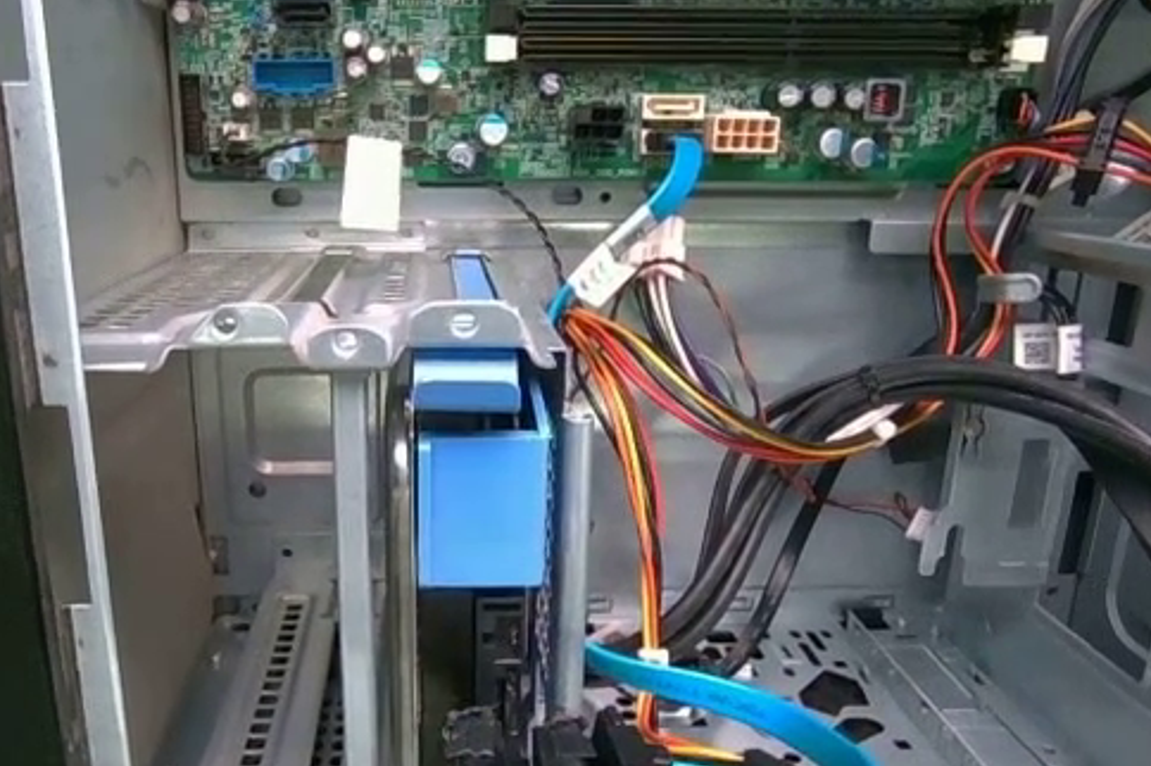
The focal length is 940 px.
To grasp the small white sticker located at (372, 172), the gripper must open about 1.4 cm.
At full length, the small white sticker located at (372, 172) measures close to 2.2 cm.
